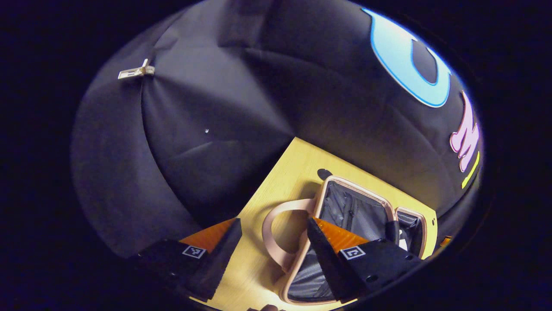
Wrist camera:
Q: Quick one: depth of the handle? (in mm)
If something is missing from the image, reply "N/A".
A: 226 millimetres
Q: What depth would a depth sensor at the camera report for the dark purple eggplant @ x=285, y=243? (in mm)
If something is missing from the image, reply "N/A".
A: N/A
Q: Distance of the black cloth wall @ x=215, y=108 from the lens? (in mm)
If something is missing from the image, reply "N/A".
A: 333 millimetres
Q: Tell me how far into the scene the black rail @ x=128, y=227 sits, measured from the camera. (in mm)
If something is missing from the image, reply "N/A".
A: N/A
